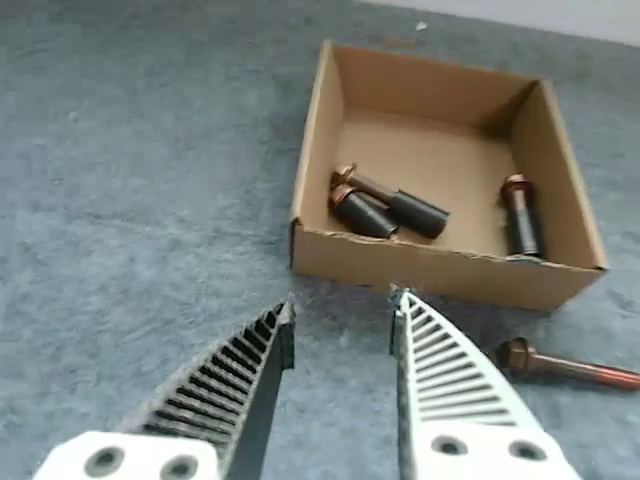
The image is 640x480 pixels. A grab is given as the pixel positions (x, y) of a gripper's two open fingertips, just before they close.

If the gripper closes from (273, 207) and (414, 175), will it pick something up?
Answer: Yes

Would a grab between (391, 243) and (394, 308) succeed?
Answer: Yes

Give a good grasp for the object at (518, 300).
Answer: [[286, 150], [399, 167]]

